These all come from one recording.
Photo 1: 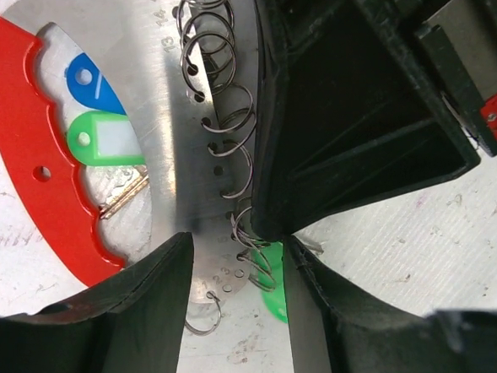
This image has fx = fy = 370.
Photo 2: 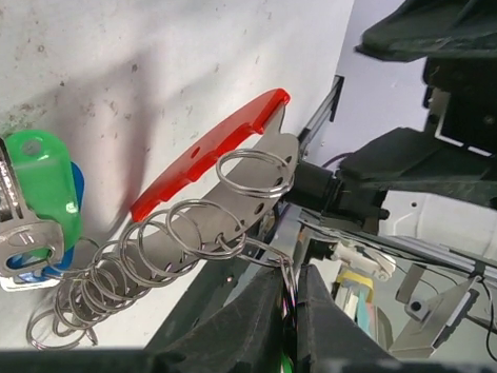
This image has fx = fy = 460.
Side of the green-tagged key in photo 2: left.
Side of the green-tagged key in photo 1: left.
